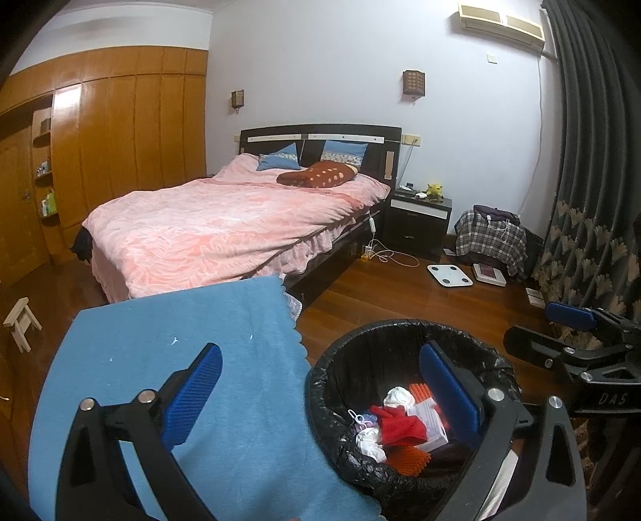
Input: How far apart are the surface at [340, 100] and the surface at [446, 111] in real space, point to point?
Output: I get 1.00 metres.
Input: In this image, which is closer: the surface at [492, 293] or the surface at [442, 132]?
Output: The surface at [492, 293] is closest.
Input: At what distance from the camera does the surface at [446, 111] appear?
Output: 1.54 metres.
